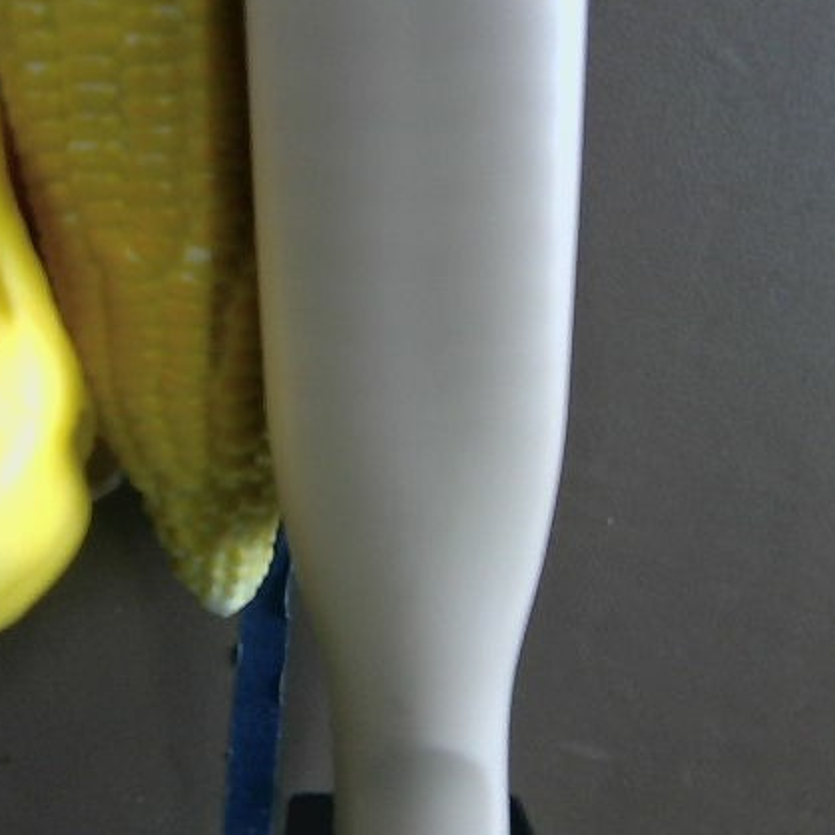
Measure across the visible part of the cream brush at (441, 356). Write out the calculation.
Real size ≈ 3.5 cm
Edge pixels: (266, 356), (570, 356)
Size in pixels = 570 − 266 = 304 px
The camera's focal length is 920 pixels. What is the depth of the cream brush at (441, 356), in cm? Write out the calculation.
Distance = focal length × real size ÷ size in pixels = 920 × 3.5 ÷ 304 = 10.6 cm
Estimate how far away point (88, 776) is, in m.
0.19
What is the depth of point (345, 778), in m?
0.11
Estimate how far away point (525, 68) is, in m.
0.10
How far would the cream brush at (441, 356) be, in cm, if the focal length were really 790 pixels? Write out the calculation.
Distance = focal length × real size ÷ size in pixels = 790 × 3.5 ÷ 304 = 9.1 cm
